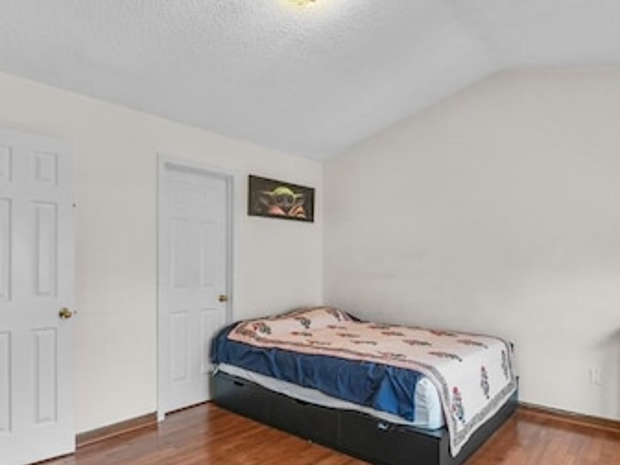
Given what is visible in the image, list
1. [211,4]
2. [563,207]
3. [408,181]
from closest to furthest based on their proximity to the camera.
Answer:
[211,4], [563,207], [408,181]

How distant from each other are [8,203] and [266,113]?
206 cm

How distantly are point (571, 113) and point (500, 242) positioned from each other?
112 centimetres

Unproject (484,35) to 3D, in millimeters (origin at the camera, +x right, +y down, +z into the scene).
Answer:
(1207, -1353, 3405)

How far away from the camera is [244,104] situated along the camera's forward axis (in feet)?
12.0

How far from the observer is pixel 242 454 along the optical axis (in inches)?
110

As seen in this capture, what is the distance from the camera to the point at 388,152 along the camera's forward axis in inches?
185

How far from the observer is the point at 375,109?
4.29 m

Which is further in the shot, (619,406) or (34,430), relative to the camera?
(619,406)

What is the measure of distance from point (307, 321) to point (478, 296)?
1.54 metres

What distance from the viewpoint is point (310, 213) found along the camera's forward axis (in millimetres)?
4989

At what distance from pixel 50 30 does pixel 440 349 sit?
10.2ft

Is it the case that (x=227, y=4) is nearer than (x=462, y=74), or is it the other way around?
(x=227, y=4)

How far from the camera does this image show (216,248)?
4095mm

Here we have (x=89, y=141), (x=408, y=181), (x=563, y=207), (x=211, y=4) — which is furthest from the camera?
(x=408, y=181)

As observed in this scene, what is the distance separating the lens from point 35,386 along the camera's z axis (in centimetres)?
263

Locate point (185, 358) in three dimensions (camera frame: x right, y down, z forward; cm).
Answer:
(-107, 109, 371)

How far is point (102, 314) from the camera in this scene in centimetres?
308

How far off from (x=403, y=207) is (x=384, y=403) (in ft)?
7.75

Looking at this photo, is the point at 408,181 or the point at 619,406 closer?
the point at 619,406

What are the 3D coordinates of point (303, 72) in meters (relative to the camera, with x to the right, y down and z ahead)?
(-0.06, -1.15, 3.45)

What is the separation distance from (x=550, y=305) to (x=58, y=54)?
155 inches

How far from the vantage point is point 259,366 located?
3.38 metres
